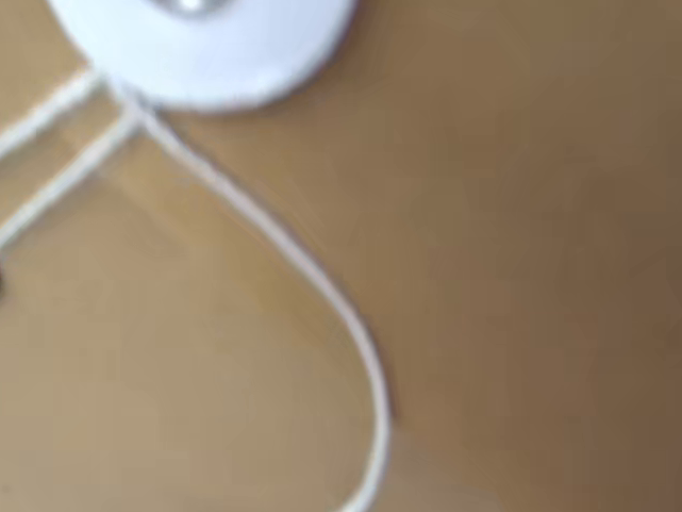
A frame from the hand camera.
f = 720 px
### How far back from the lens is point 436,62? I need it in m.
0.064 m

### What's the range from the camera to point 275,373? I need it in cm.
9.3 cm

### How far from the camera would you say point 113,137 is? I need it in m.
0.071 m

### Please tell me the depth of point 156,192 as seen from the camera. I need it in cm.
7.5 cm

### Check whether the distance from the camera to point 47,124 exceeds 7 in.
No

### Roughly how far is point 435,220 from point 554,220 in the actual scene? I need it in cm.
1.0 cm

